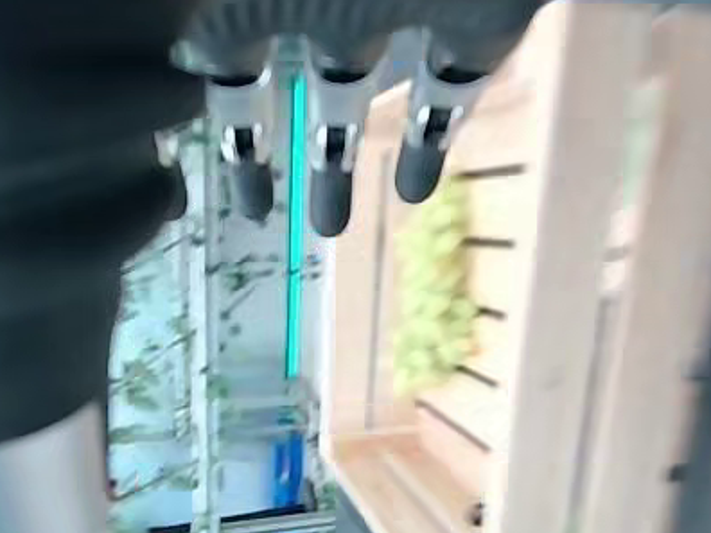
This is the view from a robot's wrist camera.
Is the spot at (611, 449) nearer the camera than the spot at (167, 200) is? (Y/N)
N.

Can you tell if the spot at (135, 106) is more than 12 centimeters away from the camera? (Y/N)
N.

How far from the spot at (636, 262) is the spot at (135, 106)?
29.5 centimeters.

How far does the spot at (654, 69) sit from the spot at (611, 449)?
18.3 centimeters.

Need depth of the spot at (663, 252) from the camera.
31.2 centimeters.

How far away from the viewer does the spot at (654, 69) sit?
29.7 centimeters.

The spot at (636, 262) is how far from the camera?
30.6 centimeters.

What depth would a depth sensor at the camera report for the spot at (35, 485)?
5.1 centimeters.

